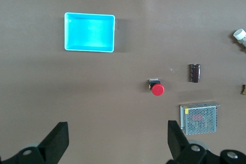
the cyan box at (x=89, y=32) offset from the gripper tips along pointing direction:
16 in
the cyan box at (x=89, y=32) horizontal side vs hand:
left
